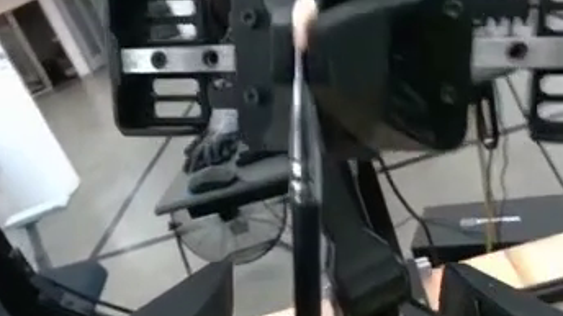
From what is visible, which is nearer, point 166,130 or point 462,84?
point 462,84

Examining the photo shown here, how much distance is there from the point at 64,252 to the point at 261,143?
365.7cm

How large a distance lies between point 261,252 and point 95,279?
0.878 meters

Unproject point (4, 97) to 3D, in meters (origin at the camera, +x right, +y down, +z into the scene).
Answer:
(-1.983, -0.429, 3.843)

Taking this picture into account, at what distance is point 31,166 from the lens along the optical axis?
3960mm

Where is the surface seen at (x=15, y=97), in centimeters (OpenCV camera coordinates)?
(-192.1, -43.3, 388.3)

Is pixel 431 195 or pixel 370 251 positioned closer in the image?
pixel 370 251

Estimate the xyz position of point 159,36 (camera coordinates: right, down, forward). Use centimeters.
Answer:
(-4.6, -4.6, 20.7)

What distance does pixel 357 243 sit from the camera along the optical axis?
21.99 inches

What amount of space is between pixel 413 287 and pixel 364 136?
1.968ft

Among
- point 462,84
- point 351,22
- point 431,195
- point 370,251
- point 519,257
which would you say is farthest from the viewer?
point 431,195

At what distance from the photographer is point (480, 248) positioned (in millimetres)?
1689

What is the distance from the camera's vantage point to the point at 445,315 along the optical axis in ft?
0.331

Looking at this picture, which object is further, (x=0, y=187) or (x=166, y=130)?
(x=0, y=187)

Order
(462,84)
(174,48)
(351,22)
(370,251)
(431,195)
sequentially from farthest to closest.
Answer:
(431,195)
(370,251)
(174,48)
(462,84)
(351,22)

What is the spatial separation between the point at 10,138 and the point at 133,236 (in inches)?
52.08

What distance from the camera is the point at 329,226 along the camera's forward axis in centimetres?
56.1

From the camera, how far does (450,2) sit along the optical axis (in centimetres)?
15.8

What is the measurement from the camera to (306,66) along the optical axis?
0.113 meters

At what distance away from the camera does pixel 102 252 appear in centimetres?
328.3

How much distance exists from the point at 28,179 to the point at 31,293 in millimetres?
3742

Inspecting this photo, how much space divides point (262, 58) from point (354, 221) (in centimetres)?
41.0

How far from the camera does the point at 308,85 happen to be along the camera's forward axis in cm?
11.3
